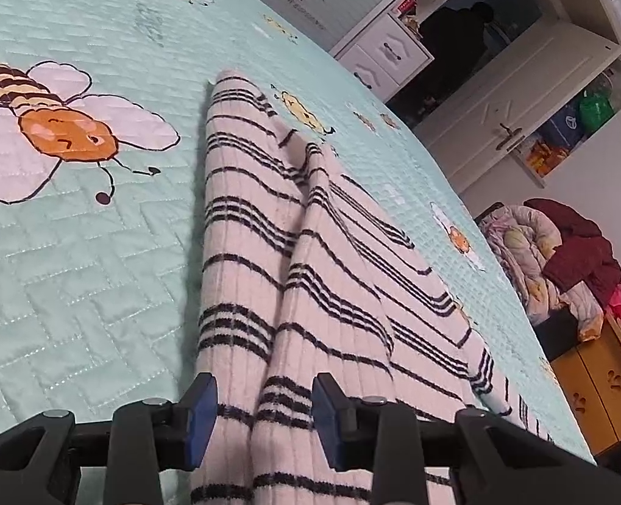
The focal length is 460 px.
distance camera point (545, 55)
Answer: The depth at point (545, 55) is 264 centimeters.
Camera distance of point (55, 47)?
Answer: Point (55, 47) sits 28 centimeters from the camera.
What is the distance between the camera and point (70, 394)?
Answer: The range from the camera to point (70, 394) is 14 centimeters.
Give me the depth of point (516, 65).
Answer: By my estimate, point (516, 65) is 283 centimeters from the camera.
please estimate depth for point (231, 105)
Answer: Looking through the camera, point (231, 105) is about 38 centimeters away.
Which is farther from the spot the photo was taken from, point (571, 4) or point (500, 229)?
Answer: Seen from the camera, of point (571, 4) and point (500, 229) the further one is point (571, 4).
